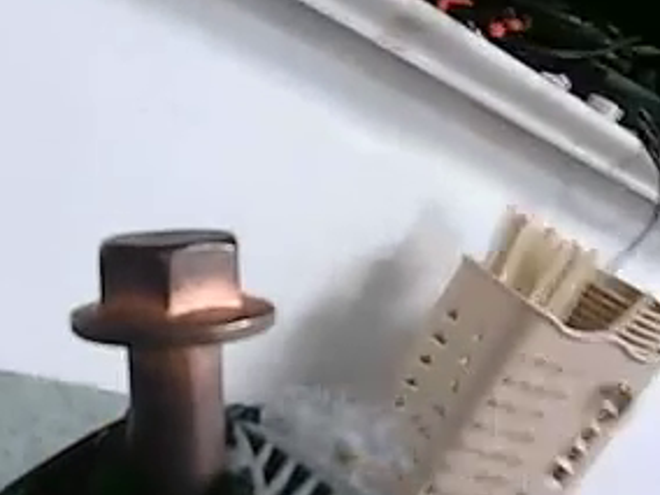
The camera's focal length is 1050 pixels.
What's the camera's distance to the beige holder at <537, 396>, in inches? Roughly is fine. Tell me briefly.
I'd estimate 25 in.

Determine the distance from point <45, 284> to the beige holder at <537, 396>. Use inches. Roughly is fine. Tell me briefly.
The distance is about 12 in.

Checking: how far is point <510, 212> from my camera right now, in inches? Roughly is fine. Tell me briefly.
Somewhere near 27 in.

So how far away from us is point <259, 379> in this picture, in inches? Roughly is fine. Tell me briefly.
26 in.

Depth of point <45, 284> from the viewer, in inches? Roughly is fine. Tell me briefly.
Point <45, 284> sits about 21 in away.

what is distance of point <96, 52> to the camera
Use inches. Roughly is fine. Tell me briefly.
The camera is 19 in from point <96, 52>.

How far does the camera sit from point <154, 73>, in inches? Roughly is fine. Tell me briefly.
About 20 in from the camera.

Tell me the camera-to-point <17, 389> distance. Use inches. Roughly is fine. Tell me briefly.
It's roughly 20 in from the lens.

